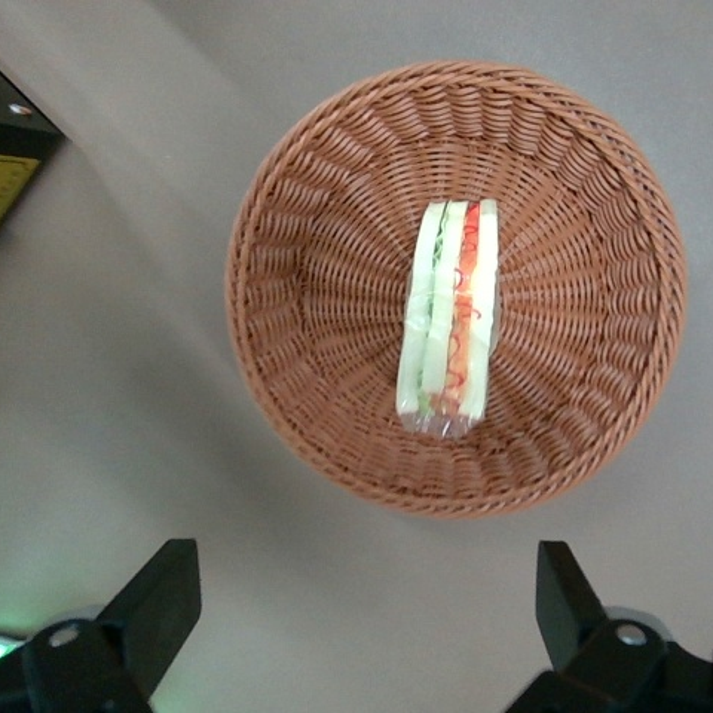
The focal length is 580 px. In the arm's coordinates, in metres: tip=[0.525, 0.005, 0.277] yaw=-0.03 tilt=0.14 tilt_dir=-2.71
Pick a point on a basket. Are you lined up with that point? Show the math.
Basket: pixel (591, 278)
Where the gripper would land: (427, 398)
Gap right in the image ≈ 0.101 m
Gap up in the image ≈ 0.054 m
Image right, in the arm's axes = (cos(yaw), sin(yaw)) = (cos(-0.03), sin(-0.03)) = (1.000, -0.030)
Image up, in the arm's axes = (-sin(yaw), cos(yaw)) = (0.030, 1.000)
Move = gap right × image right + gap up × image up = 0.101 × (1.000, -0.030) + 0.054 × (0.030, 1.000) = (0.103, 0.051) m
Target = tip + move = (0.525, 0.005) + (0.103, 0.051) = (0.628, 0.056) m
Length of the move = √(0.103² + 0.051²) = 0.115 m
Lined up (within 0.02 m)? 0.115 ≥ 0.02, so no
